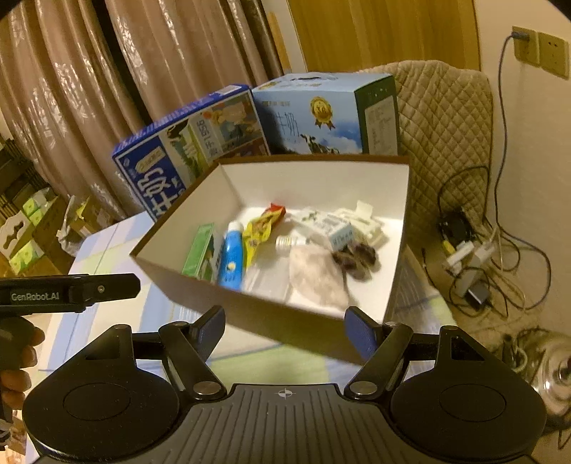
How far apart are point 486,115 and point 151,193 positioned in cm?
83.6

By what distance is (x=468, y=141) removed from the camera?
1.799ft

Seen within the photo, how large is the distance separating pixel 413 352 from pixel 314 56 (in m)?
0.60

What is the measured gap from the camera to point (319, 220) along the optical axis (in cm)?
37.9

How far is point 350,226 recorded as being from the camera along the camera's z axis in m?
0.34

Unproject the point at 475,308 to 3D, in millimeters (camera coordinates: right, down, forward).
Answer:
(483, 155, 544)

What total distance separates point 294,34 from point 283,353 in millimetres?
631

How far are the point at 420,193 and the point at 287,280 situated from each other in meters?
0.49

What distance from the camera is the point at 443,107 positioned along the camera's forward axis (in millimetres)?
512

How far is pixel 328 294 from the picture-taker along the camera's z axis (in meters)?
0.30

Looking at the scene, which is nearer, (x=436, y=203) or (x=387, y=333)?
(x=387, y=333)

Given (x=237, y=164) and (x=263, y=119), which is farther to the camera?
(x=263, y=119)

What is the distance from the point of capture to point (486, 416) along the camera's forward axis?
3.8 centimetres

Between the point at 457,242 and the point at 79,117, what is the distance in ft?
6.45

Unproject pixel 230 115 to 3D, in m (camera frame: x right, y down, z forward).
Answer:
(-0.099, -0.241, 0.441)

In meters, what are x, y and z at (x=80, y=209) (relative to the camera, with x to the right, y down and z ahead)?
(-0.981, -0.183, 1.001)

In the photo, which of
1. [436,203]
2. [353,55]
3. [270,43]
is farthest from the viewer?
[270,43]

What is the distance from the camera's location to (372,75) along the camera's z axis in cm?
37.2

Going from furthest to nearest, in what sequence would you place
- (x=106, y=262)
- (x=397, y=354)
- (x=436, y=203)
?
(x=436, y=203) > (x=106, y=262) > (x=397, y=354)

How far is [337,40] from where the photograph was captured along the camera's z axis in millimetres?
448

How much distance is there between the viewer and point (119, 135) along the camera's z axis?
123.3 centimetres

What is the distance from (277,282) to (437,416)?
348 mm
